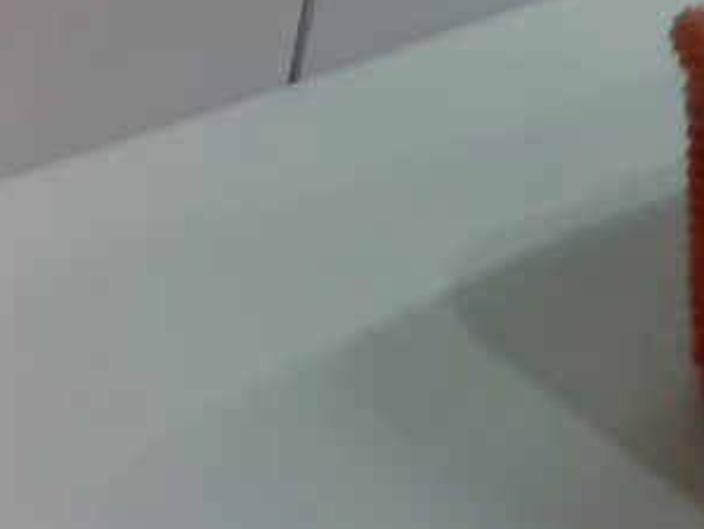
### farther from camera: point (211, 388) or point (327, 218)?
I'd go with point (327, 218).

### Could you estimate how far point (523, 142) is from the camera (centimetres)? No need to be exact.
It's 52 centimeters away.

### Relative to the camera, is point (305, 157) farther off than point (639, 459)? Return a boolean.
True

